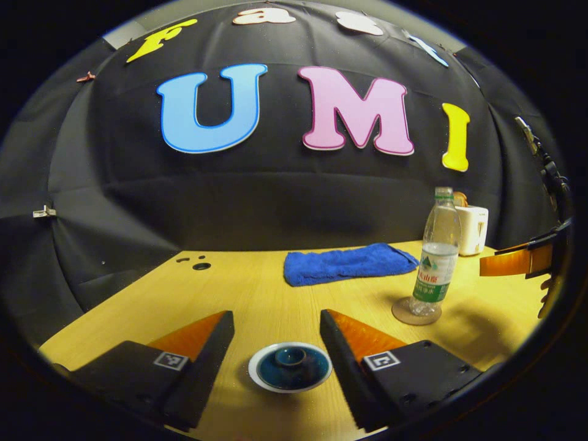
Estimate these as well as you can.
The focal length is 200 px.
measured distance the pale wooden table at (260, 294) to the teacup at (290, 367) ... 24 cm
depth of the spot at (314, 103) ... 43 cm
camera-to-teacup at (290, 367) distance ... 13 cm
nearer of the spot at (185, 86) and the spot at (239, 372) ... the spot at (239, 372)
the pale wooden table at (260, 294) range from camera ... 36 cm
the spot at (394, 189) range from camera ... 54 cm
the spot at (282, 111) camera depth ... 44 cm
